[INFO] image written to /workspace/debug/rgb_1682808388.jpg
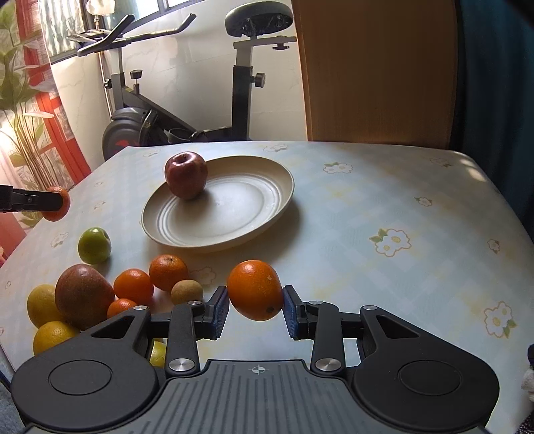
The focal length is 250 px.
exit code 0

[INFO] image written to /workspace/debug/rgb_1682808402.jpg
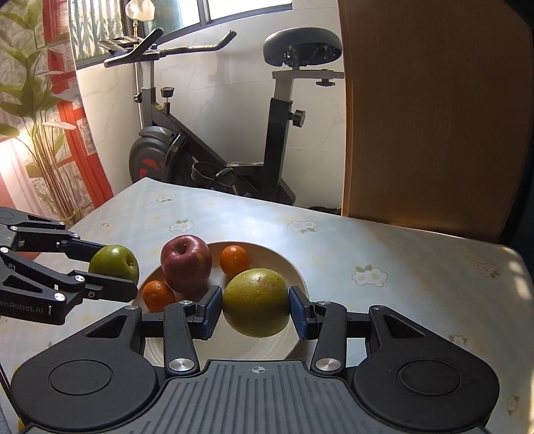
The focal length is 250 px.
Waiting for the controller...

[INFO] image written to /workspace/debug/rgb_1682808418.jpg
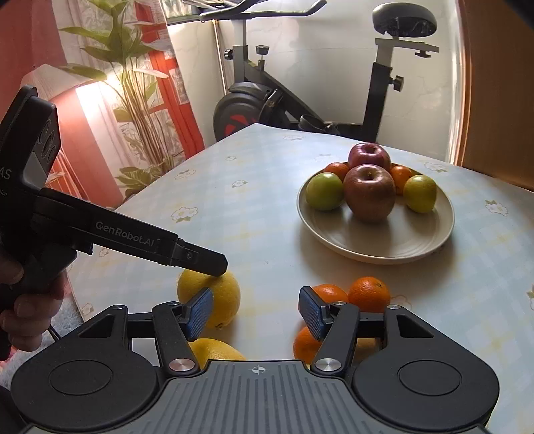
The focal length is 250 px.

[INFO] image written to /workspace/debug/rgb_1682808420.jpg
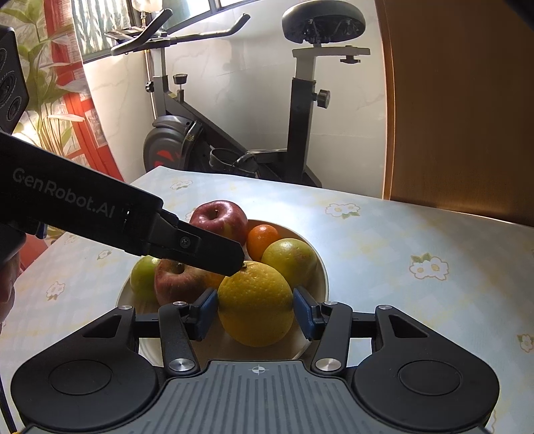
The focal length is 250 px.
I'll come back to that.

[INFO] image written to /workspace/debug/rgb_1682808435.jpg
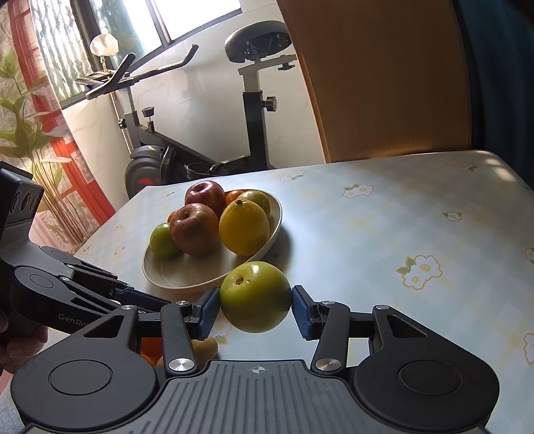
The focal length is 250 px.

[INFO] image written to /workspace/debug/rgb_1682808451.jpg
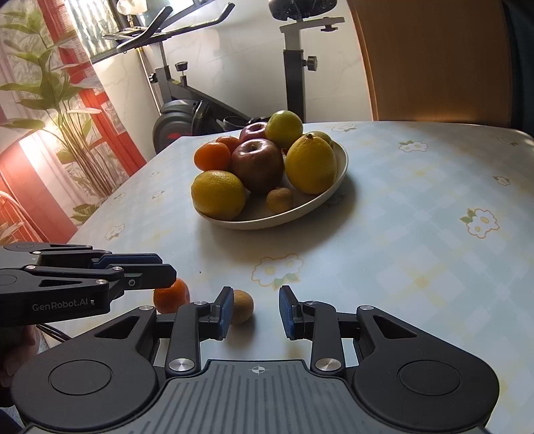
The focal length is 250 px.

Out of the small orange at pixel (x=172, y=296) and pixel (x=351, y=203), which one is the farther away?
Pixel (x=351, y=203).
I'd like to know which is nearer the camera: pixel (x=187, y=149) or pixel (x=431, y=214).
Pixel (x=431, y=214).
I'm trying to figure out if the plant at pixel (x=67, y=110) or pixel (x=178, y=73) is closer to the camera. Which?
The plant at pixel (x=67, y=110).
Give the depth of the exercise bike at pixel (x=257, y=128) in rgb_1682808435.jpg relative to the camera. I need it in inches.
31.1 in.
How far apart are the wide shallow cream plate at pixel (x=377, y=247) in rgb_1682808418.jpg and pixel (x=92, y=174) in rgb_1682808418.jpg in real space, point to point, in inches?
30.9 in.
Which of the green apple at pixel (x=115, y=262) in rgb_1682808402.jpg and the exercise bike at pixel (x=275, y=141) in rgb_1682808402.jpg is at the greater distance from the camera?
The exercise bike.
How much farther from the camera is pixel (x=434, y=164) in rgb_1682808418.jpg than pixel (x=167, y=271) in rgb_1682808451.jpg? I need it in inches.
6.9 in.
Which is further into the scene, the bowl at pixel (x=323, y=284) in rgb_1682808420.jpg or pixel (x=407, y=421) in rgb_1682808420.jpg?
The bowl at pixel (x=323, y=284) in rgb_1682808420.jpg.
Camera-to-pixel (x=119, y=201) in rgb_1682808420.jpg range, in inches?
2.6 in.
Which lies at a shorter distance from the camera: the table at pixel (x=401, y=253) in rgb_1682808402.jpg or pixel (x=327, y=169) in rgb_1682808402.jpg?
The table at pixel (x=401, y=253) in rgb_1682808402.jpg.
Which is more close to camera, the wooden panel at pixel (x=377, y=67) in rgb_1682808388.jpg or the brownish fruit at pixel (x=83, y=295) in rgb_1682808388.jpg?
The brownish fruit.
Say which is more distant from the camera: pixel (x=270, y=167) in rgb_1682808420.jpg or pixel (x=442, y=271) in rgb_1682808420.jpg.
Pixel (x=270, y=167) in rgb_1682808420.jpg.
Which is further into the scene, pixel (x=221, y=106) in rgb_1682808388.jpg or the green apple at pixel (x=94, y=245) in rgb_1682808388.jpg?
Pixel (x=221, y=106) in rgb_1682808388.jpg.
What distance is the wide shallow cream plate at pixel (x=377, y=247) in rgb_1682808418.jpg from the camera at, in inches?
9.6 in.
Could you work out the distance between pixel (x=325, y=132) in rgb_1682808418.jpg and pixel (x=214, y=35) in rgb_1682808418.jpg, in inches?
40.1 in.
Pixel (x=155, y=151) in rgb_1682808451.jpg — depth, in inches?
47.9 in.
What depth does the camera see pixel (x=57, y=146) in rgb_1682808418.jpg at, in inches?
5.9 in.
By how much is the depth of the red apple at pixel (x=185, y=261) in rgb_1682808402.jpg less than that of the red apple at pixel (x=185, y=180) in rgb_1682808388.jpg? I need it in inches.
2.0 in.
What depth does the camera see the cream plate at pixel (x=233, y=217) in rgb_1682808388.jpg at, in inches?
11.6 in.
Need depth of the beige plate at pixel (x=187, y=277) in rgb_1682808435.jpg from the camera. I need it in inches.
11.4 in.
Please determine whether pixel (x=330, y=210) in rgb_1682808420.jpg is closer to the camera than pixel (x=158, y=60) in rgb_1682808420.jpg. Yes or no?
Yes.
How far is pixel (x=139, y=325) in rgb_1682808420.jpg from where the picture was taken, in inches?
3.3 in.
